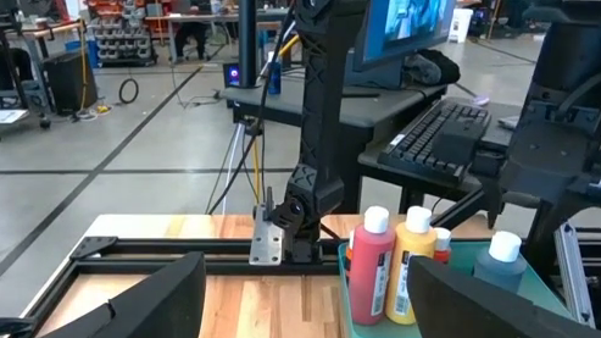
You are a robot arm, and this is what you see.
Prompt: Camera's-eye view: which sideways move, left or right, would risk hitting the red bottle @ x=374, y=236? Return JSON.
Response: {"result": "right"}

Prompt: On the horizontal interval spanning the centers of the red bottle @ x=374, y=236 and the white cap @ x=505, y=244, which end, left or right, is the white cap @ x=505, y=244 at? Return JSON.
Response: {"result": "right"}

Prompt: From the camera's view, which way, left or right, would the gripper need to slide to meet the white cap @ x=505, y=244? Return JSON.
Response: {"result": "right"}

